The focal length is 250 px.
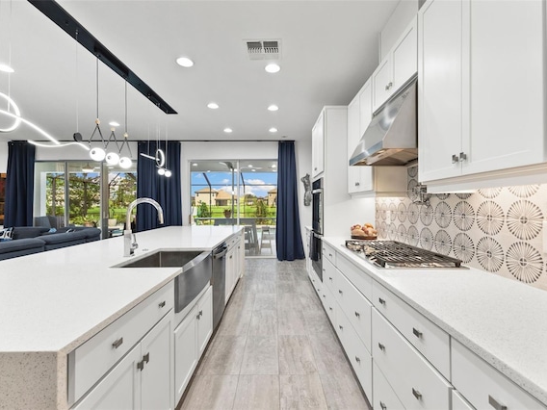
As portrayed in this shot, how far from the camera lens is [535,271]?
44.5 inches

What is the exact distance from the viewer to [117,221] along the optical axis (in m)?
6.34

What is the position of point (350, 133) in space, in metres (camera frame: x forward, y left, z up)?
(2.89, -0.87, 0.82)

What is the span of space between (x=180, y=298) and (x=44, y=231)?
5743 mm

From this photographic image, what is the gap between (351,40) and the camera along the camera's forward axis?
2366 millimetres

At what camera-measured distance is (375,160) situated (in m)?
2.09

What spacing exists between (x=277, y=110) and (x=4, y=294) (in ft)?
12.3

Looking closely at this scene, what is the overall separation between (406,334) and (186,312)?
127 centimetres

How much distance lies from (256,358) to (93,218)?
601cm

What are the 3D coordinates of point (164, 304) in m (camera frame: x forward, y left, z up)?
(1.30, 0.56, -0.51)

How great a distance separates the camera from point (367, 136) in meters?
2.02

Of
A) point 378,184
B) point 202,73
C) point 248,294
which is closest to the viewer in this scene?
point 378,184

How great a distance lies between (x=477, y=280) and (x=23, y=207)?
8296 millimetres

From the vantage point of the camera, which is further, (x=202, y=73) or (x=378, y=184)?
(x=202, y=73)

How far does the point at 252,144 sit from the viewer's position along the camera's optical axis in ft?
19.8

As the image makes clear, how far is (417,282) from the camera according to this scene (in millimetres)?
1228

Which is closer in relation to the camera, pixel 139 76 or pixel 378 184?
pixel 378 184

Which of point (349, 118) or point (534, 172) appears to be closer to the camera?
point (534, 172)

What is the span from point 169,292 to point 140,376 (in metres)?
0.40

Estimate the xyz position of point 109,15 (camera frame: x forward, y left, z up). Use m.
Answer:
(2.01, 1.31, 1.51)

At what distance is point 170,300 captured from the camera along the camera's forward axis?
1.40 m

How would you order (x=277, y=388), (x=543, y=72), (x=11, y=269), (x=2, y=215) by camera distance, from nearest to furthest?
(x=543, y=72), (x=11, y=269), (x=277, y=388), (x=2, y=215)

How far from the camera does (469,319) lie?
33.2 inches
